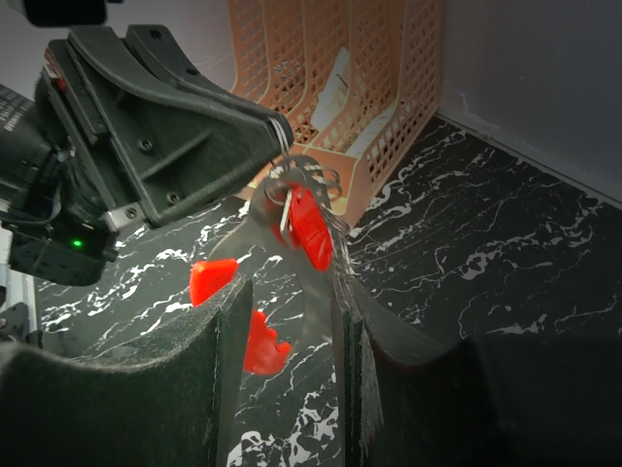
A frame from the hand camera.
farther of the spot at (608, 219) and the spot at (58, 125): The spot at (608, 219).
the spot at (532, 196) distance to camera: 494 mm.
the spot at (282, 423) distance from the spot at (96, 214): 272 mm.
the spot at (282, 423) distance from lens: 391 mm.
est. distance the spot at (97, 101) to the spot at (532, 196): 500 mm.
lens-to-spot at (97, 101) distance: 176 mm.
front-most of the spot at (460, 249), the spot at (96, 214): The spot at (96, 214).
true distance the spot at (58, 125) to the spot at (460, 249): 421 mm.
